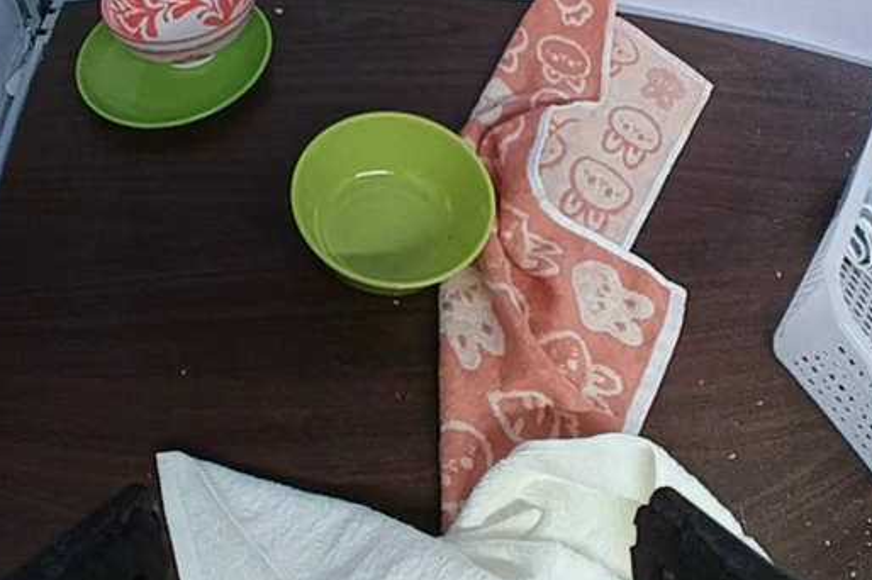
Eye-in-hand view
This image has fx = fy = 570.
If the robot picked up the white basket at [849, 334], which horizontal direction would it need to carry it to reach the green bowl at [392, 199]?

left

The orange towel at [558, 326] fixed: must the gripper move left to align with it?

no

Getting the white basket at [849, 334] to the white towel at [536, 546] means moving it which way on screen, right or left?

left

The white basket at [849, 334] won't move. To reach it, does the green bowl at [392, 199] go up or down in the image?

down

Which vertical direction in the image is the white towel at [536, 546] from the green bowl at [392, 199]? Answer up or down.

down

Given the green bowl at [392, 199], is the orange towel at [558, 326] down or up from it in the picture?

down

